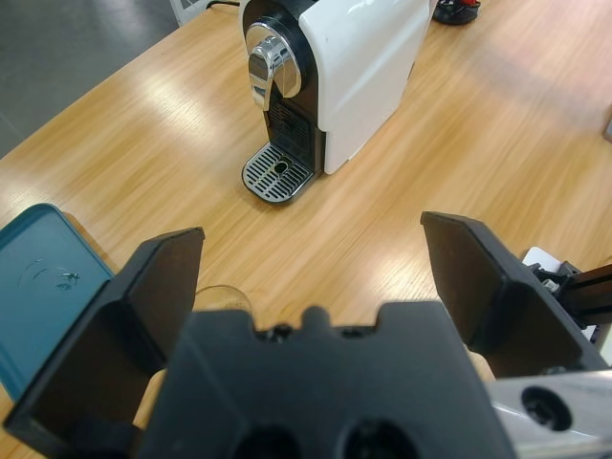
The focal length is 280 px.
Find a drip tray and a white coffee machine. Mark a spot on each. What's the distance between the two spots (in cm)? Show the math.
Drip tray: at (273, 176), depth ≈ 38.5 cm
White coffee machine: at (330, 61), depth ≈ 24.2 cm
Gap across the image ≈ 9.3 cm
Depth gap = 38.5 − 24.2 = 14.3 cm
Total distance = √(gap across the image² + depth gap²) = √(9.3² + 14.3²) = 17.1 cm
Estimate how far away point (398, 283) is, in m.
0.363
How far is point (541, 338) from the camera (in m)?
0.068
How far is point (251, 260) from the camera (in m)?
0.374
